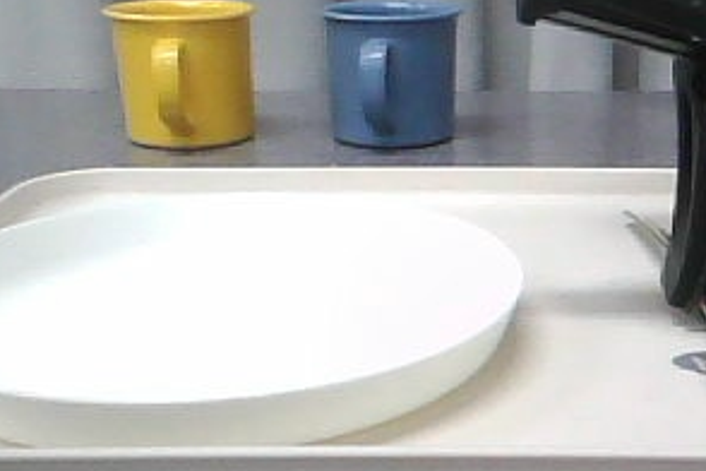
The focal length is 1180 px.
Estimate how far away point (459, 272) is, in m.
0.40
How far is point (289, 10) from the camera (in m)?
0.76
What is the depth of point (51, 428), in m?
0.28
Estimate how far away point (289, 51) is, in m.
0.77
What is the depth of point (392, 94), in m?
0.60
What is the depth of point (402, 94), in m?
0.60
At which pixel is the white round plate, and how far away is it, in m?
(6, 313), 0.381 m
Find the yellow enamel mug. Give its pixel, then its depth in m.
(186, 66), 0.589 m
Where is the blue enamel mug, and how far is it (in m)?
(392, 63), 0.594 m
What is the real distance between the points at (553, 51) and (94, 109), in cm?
30.4
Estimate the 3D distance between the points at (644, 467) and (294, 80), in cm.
58.0
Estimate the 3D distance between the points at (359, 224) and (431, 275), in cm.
3.9
